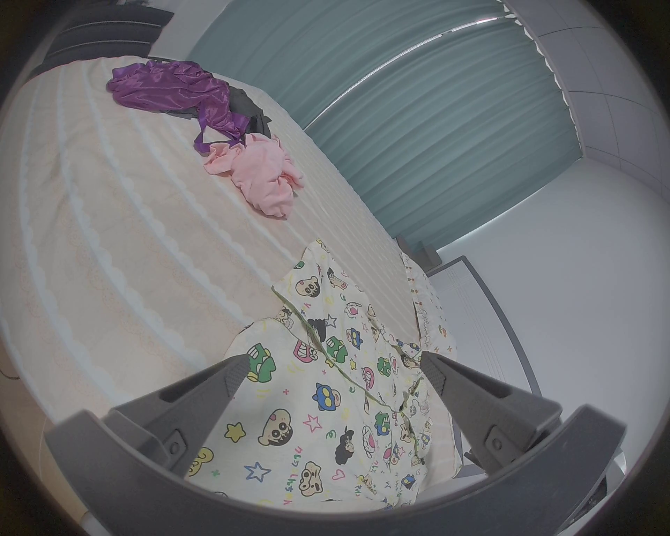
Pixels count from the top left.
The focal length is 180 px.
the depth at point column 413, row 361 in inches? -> 18.3
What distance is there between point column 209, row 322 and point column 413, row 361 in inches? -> 20.4
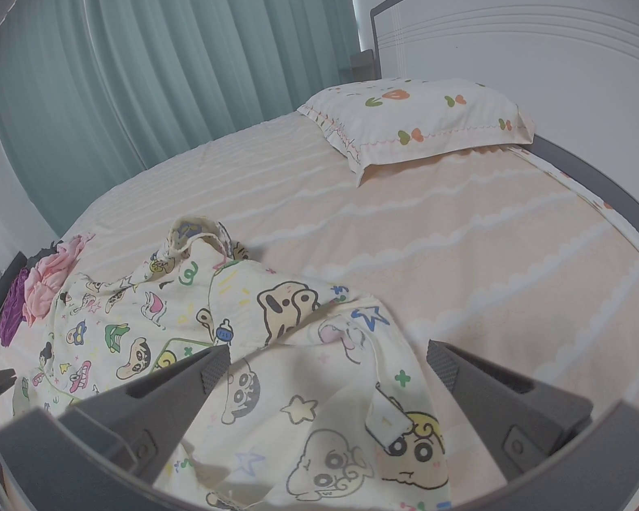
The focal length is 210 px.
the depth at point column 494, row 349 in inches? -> 4.5
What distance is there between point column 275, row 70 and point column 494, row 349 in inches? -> 59.6
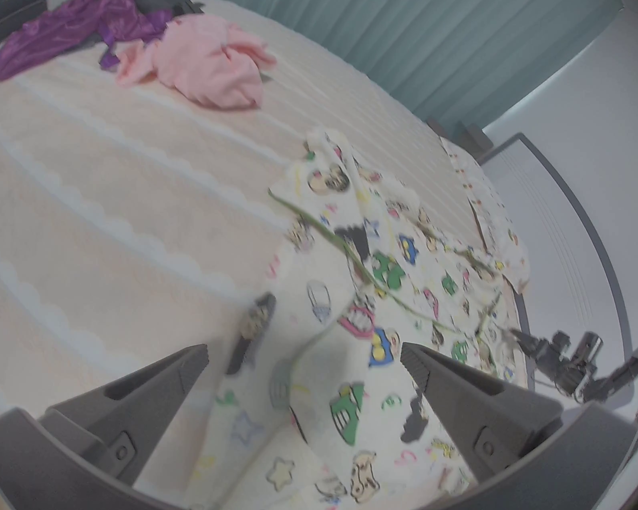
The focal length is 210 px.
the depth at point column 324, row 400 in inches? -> 5.5
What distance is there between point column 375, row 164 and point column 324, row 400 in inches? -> 14.1
